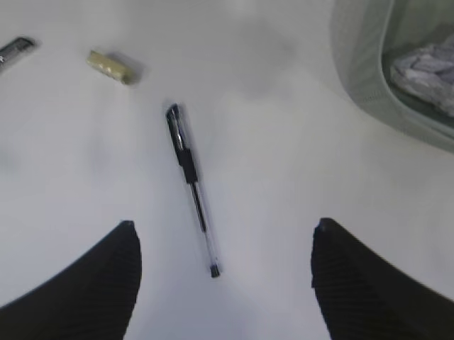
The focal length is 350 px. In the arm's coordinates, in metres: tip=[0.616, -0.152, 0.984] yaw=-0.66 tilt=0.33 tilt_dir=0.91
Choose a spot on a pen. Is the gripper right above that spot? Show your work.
Pen: at (183, 152)
Spot straight below the gripper: (221, 165)
Gap right in the image ≈ -0.033 m
Gap up in the image ≈ 0.012 m
Image right, in the arm's axes = (cos(yaw), sin(yaw)) = (cos(-0.66), sin(-0.66)) = (0.790, -0.613)
Image up, in the arm's axes = (-sin(yaw), cos(yaw)) = (0.613, 0.790)
Move = gap right × image right + gap up × image up = -0.033 × (0.790, -0.613) + 0.012 × (0.613, 0.790) = (-0.019, 0.030) m
Target = tip + move = (0.616, -0.152) + (-0.019, 0.030) = (0.597, -0.122) m
Distance to move = √((-0.019)² + 0.030²) = 0.036 m
Lined up (within 0.02 m)? 0.036 ≥ 0.02, so no
